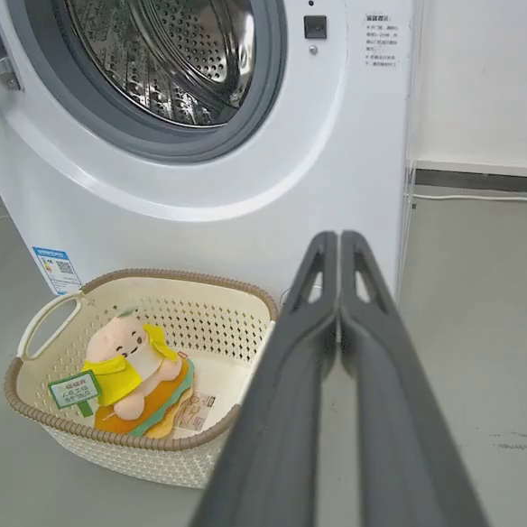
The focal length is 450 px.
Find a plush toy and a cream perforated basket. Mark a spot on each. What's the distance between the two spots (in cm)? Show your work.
Plush toy: pixel (143, 373), depth ≈ 55.2 cm
Cream perforated basket: pixel (216, 314), depth ≈ 65.2 cm
Gap in the image plane ≈ 8.4 cm
Depth gap = 65.2 - 55.2 = 10.0 cm
Distance = √(gap in the image plane² + depth gap²) = √(8.4² + 10.0²) = 13.1 cm
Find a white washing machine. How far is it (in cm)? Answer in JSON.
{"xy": [60, 12], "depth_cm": 55.7}
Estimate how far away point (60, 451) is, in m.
0.58
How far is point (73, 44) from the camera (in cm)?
58.0
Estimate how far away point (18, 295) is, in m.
0.85
